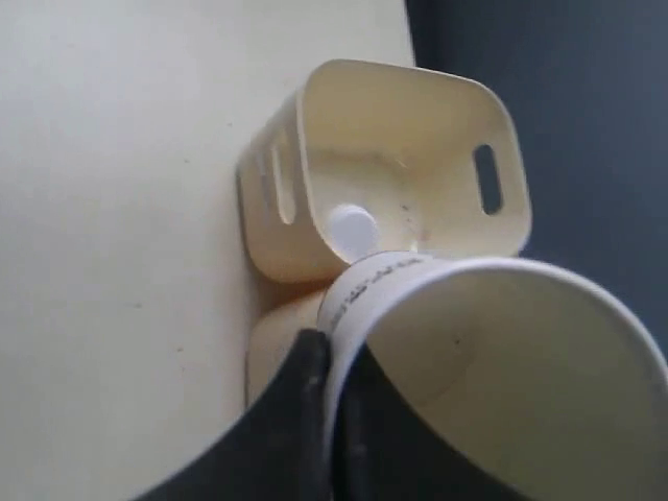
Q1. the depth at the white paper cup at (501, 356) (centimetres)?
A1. 15.7

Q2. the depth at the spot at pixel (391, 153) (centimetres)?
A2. 58.9

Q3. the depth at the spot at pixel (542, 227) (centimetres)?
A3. 78.4

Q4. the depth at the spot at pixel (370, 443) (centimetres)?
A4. 7.3

